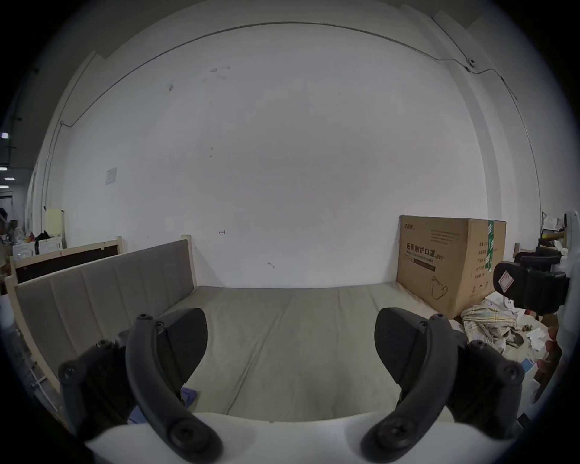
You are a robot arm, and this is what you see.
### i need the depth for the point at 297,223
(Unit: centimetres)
110.0 centimetres.

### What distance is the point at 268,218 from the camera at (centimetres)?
109.8 centimetres.

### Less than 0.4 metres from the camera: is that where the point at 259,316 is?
No.

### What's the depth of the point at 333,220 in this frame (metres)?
1.097 metres.

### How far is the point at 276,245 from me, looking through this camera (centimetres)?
111.3 centimetres.

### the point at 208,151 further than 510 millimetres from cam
Yes.

